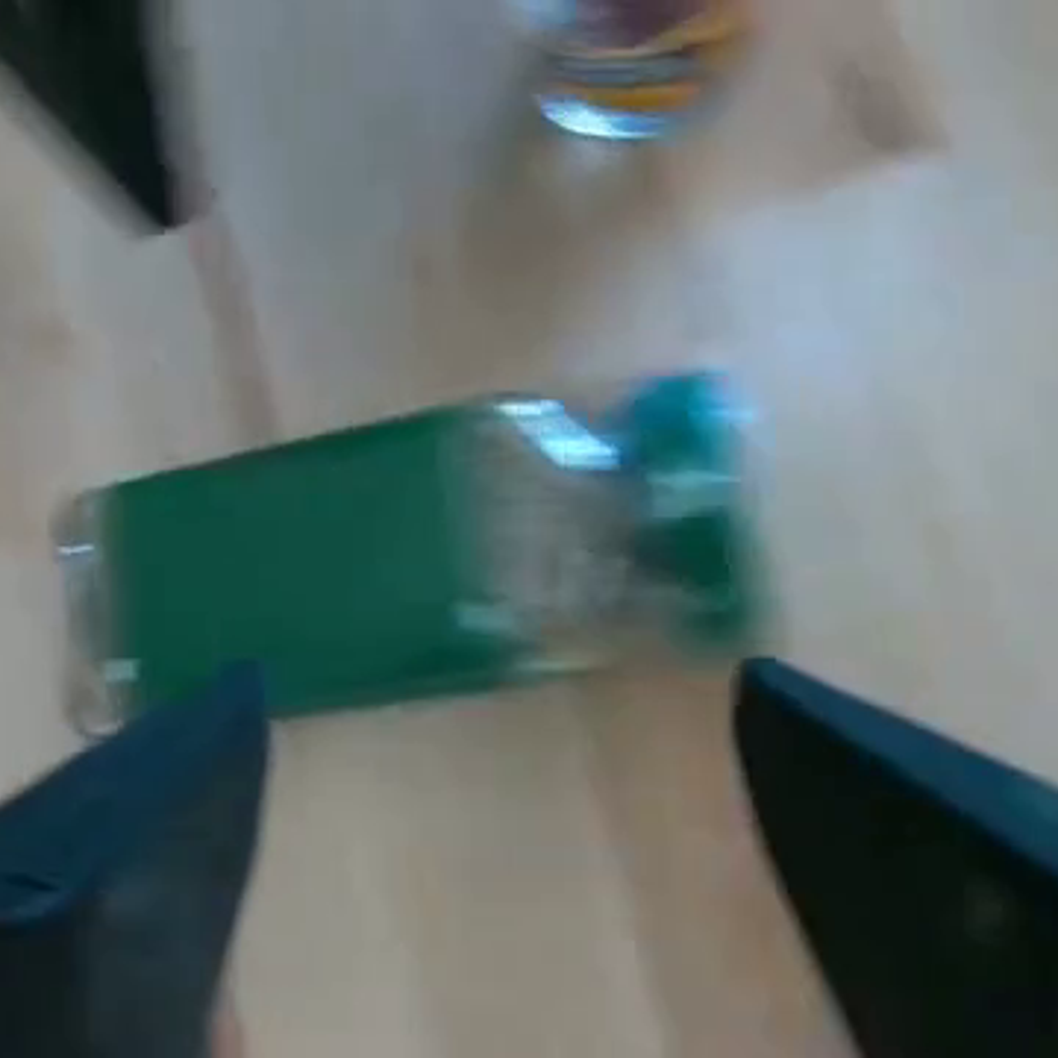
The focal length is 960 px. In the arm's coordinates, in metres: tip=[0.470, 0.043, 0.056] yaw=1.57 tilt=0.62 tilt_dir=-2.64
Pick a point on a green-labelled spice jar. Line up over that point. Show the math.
Green-labelled spice jar: pixel (401, 592)
Going straight down, the gripper lands at: (592, 697)
Offset right in the image ≈ -0.022 m
Offset up in the image ≈ 0.015 m
Image right, in the arm's axes = (cos(yaw), sin(yaw)) = (cos(1.57), sin(1.57)) = (0.001, 1.000)
Image up, in the arm's axes = (-sin(yaw), cos(yaw)) = (-1.000, 0.001)
Move = offset right × image right + offset up × image up = -0.022 × (0.001, 1.000) + 0.015 × (-1.000, 0.001) = (-0.015, -0.022) m
Target = tip + move = (0.470, 0.043) + (-0.015, -0.022) = (0.455, 0.021) m
Distance to move = √((-0.015)² + (-0.022)²) = 0.027 m
Already lined up (within 0.02 m)? 0.027 ≥ 0.02, so no
